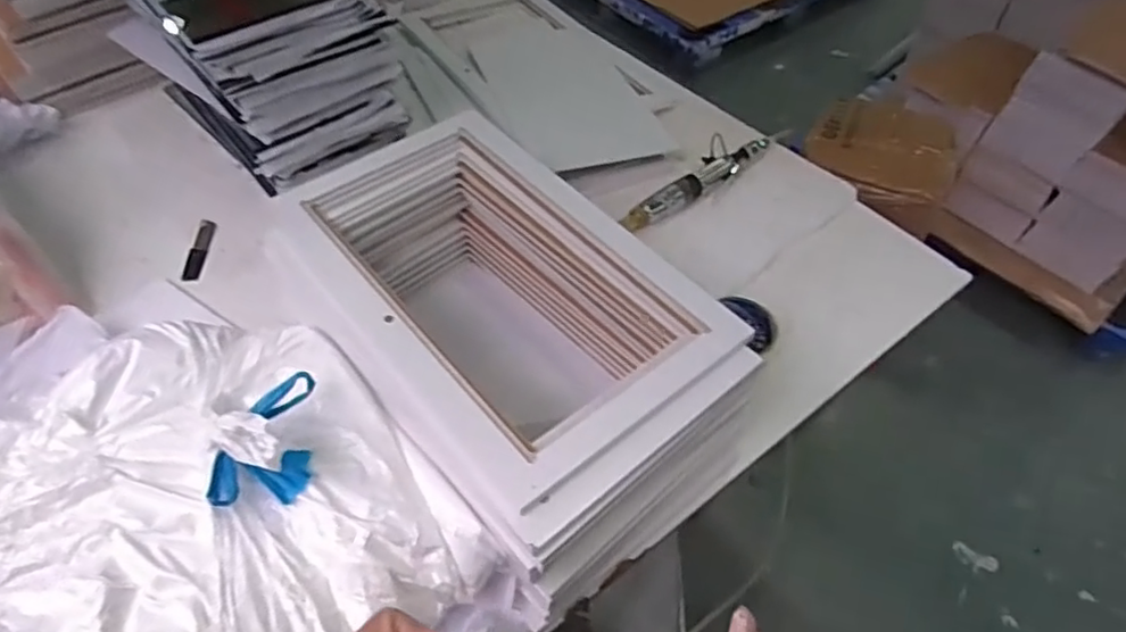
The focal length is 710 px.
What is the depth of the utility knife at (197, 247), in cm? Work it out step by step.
Edge pixels: (208, 220), (188, 282)
Real size across the line of sight ≈ 8.1 cm
Apparent size = √((208 - 188)² + (282 - 220)²) = 65 px
Distance = focal length · real size / apparent size = 710 · 8.1 / 65 = 88.5 cm
